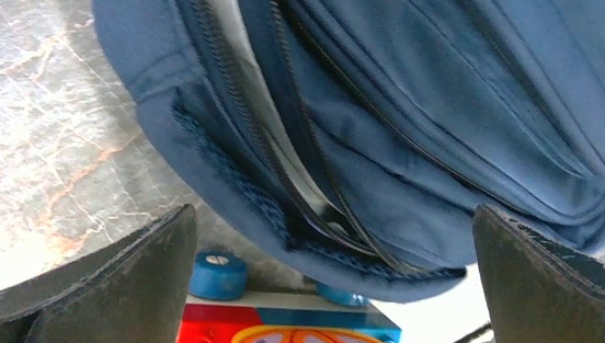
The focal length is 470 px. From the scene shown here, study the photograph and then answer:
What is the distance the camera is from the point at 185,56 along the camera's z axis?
4.92 inches

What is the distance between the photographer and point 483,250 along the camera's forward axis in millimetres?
135

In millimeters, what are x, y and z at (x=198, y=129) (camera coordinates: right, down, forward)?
(-29, -12, 136)

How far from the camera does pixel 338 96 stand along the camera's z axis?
0.153 m

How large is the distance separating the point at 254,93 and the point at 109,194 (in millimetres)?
107

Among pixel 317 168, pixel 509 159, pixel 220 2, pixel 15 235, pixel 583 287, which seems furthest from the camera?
pixel 15 235

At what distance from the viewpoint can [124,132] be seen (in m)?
0.206

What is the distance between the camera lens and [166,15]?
0.124 meters

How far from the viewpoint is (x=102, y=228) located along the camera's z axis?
0.208m

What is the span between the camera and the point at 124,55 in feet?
0.448

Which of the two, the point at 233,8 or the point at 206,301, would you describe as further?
the point at 206,301

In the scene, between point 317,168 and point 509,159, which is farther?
point 509,159

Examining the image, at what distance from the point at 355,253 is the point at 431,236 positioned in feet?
0.092

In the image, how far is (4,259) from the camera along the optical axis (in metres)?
0.199

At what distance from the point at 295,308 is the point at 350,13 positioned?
130 millimetres

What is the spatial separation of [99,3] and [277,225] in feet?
0.268

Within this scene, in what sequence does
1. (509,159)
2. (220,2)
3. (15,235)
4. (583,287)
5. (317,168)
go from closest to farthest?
1. (583,287)
2. (220,2)
3. (317,168)
4. (509,159)
5. (15,235)

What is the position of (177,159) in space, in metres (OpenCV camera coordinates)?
(-0.036, -0.004, 0.141)

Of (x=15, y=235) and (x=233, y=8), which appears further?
(x=15, y=235)

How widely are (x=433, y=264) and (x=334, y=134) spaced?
64 mm

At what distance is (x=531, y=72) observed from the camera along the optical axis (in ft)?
0.506

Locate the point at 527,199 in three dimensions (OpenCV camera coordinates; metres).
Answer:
(0.089, 0.011, 0.181)

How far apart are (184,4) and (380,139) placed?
0.074 m
